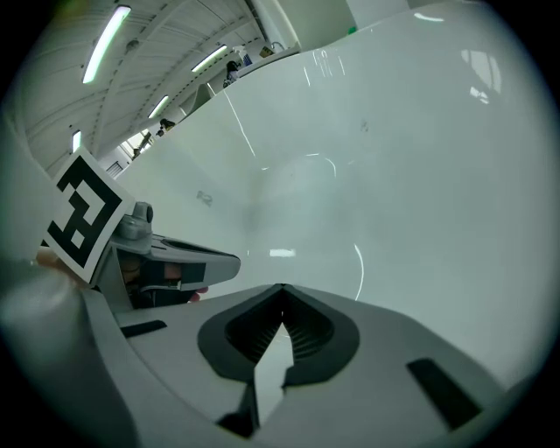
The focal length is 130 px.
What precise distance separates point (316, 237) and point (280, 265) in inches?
5.11

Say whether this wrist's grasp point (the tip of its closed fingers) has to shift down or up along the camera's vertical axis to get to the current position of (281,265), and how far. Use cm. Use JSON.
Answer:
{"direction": "down", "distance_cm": 7.4}

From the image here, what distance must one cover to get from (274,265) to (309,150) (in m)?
0.600

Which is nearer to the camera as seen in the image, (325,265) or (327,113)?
(325,265)

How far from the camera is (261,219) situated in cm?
51.1

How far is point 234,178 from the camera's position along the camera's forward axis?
0.562 meters

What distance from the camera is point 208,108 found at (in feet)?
1.711

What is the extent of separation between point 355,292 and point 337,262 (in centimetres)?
8.3

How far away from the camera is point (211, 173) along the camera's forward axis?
0.457 metres

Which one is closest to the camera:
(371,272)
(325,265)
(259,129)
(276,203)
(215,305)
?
(215,305)

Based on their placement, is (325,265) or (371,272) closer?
(371,272)

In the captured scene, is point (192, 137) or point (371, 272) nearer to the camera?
point (371, 272)

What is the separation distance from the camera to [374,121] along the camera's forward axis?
0.195m

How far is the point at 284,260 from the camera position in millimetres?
370

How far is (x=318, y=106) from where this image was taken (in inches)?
19.32

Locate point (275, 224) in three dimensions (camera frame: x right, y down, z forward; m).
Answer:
(-0.021, 0.012, 0.466)

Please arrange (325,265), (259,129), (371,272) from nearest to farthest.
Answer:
(371,272)
(325,265)
(259,129)

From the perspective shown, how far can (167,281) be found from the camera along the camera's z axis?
0.083 m

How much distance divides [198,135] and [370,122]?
605 millimetres

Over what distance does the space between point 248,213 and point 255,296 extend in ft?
1.601

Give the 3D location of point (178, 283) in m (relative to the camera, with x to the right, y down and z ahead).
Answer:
(-0.087, 0.052, 0.089)

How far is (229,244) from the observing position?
0.423 meters

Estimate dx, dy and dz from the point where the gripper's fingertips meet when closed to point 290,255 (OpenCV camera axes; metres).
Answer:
(0.033, 0.045, 0.266)

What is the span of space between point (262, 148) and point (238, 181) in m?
0.277

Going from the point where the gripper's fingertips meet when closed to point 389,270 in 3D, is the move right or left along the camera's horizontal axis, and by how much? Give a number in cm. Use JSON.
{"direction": "right", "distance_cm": 22.4}

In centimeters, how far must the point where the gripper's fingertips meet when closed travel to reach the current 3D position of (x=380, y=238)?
28.0

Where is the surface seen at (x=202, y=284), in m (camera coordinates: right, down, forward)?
(-0.073, 0.060, 0.106)
